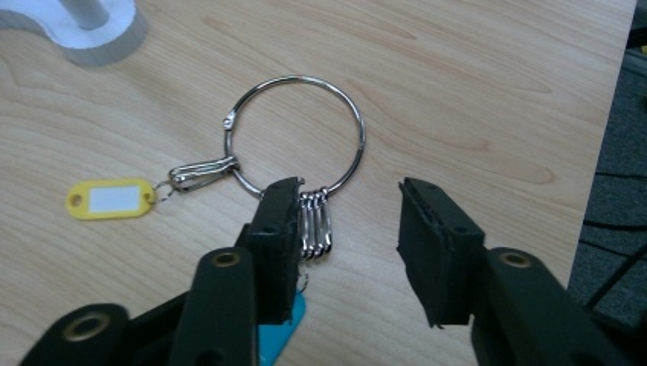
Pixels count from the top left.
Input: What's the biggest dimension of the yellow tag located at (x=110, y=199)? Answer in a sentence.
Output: It's about 0.049 m long.
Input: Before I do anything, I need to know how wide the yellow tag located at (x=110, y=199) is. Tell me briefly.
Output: 0.021 m
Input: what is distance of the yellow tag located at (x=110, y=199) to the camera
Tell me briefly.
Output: Approximately 0.183 m.
